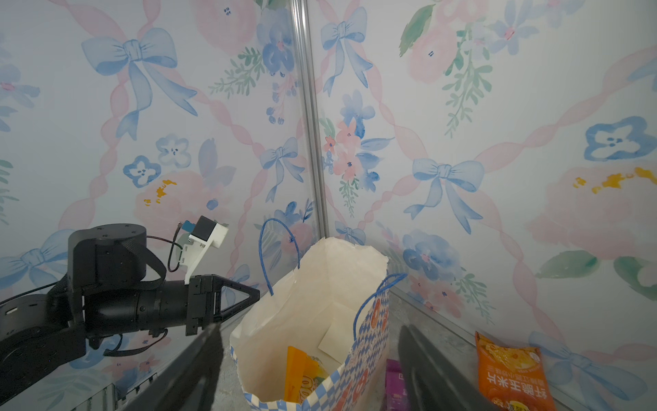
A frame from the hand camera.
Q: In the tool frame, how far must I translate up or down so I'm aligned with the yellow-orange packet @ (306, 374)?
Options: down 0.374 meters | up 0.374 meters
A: down 0.374 meters
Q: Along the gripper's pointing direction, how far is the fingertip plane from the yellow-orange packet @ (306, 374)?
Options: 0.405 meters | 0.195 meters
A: 0.195 meters
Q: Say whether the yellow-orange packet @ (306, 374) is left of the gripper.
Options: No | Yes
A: Yes
